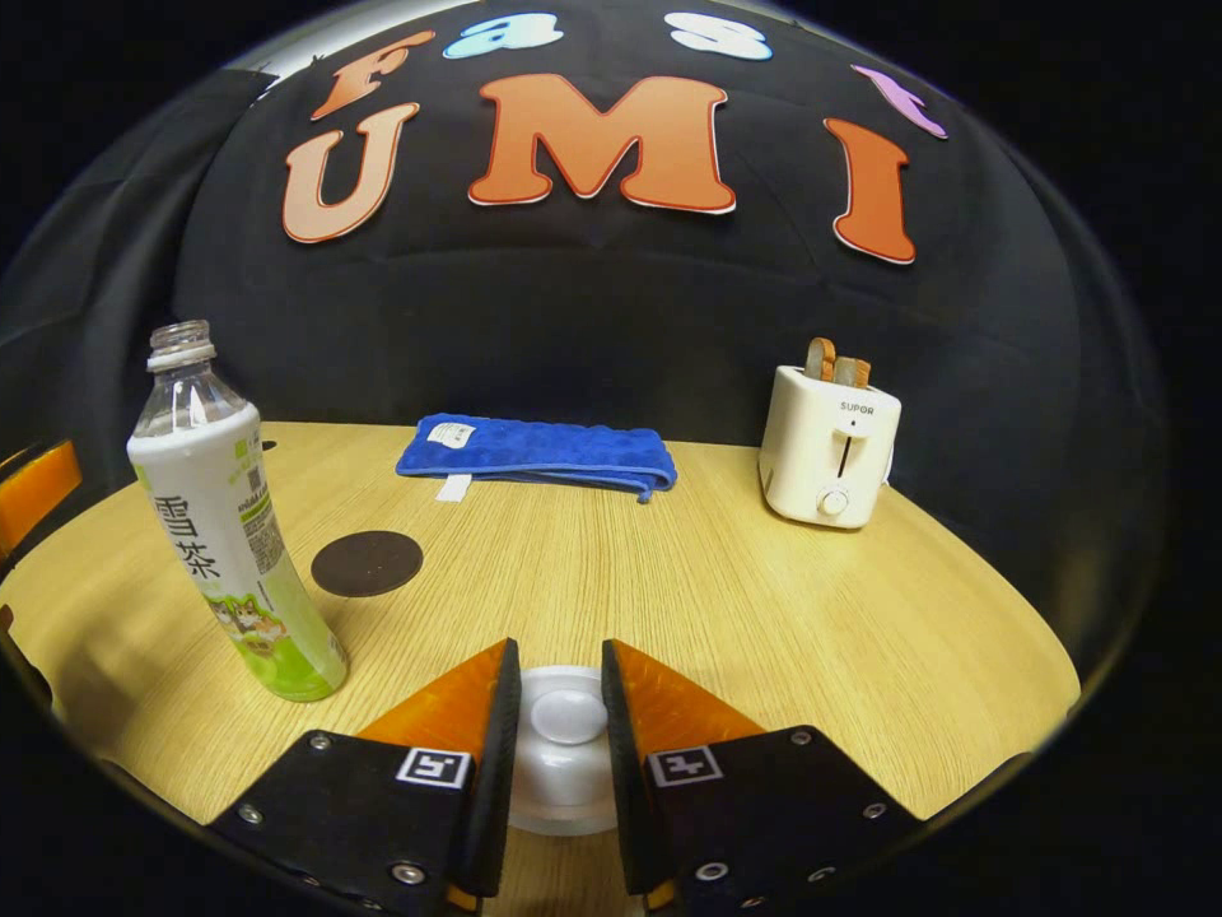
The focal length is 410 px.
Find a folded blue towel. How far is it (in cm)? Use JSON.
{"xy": [537, 454], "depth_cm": 52.5}
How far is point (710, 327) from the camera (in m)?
0.547
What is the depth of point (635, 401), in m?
0.629
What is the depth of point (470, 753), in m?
0.071
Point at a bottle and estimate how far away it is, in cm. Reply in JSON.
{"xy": [227, 522], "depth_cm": 11.7}
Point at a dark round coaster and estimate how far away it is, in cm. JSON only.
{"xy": [367, 563], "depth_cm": 31.5}
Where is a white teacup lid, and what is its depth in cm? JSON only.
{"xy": [568, 717], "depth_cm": 10.7}
